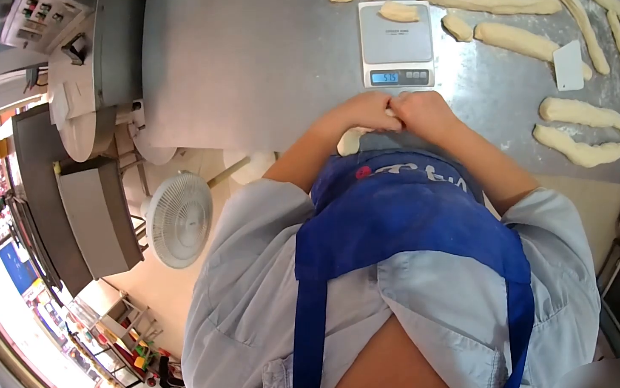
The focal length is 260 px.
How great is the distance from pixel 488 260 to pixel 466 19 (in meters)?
0.515

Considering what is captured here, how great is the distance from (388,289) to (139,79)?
881mm

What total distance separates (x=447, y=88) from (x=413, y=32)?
0.470 feet

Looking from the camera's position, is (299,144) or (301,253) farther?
(299,144)

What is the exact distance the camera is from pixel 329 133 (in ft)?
1.362

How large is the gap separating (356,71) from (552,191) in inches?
17.33

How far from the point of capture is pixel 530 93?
1.357 ft

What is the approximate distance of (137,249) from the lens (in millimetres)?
1388

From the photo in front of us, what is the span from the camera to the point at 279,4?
50.4cm

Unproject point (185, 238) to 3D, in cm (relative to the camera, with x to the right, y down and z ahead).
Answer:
(-42.9, 15.5, 82.3)

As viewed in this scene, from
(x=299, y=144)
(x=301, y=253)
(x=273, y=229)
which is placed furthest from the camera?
(x=299, y=144)

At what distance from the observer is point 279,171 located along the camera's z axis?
406 millimetres

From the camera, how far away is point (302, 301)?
19.5 centimetres

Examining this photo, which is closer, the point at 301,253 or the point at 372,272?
the point at 372,272

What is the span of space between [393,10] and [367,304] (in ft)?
1.592

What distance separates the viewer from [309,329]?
0.178 metres

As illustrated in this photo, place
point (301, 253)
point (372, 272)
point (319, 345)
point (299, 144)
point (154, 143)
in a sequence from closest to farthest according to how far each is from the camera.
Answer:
point (319, 345)
point (372, 272)
point (301, 253)
point (299, 144)
point (154, 143)

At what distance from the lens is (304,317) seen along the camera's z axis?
0.185 m

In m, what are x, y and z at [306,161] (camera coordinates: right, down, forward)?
(-0.006, -0.050, 0.414)

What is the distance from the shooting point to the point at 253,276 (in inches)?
10.11

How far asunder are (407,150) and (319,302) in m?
0.343

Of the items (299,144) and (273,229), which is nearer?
(273,229)

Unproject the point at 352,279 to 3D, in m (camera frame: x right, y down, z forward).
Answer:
(0.033, 0.070, 0.206)
